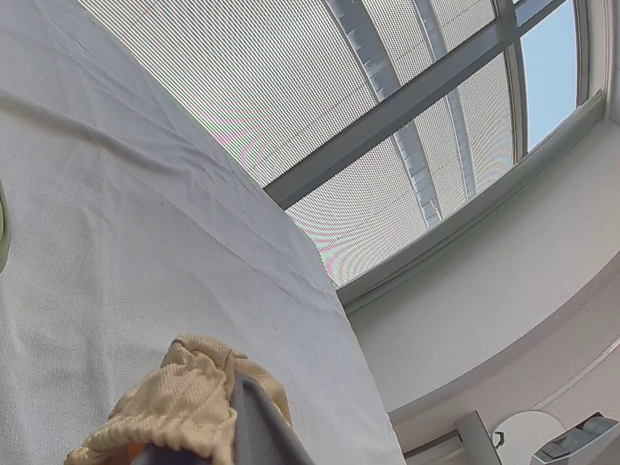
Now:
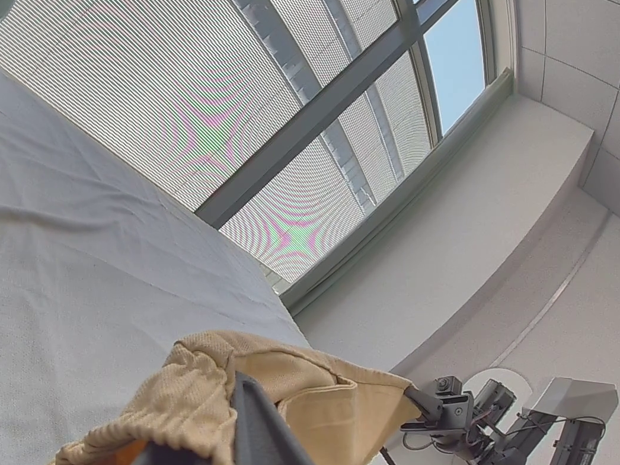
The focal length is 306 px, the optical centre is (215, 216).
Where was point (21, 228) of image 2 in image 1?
[92, 149]
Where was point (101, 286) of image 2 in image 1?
[166, 227]
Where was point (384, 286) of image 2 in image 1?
[444, 302]
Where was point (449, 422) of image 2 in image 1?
moved
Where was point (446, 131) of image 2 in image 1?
[531, 148]
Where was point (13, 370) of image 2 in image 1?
[54, 283]
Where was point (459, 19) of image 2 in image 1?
[556, 28]
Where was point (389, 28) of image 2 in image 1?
[481, 29]
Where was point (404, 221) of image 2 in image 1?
[476, 236]
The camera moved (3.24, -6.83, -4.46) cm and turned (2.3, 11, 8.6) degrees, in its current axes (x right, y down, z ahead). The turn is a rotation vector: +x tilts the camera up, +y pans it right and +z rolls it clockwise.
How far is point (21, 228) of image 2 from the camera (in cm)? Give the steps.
Match in image 1: (92, 149)
Lens distortion: too large to triangulate
Depth by eye ≈ 43.6 cm
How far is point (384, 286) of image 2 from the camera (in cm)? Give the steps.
Match in image 1: (444, 302)
Lens distortion: too large to triangulate
Depth by eye ≈ 191.3 cm
